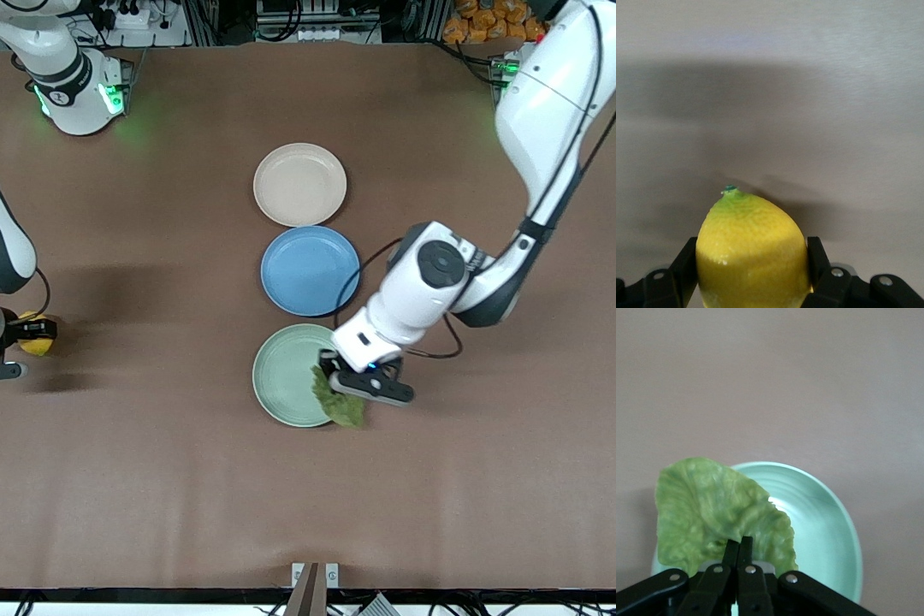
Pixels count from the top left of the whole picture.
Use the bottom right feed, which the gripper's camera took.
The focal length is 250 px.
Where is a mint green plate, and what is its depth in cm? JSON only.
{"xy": [831, 525], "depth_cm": 25.9}
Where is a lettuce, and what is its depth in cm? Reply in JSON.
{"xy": [709, 514], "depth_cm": 15.4}
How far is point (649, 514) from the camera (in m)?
0.223
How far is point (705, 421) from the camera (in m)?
0.255
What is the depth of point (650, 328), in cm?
25.7
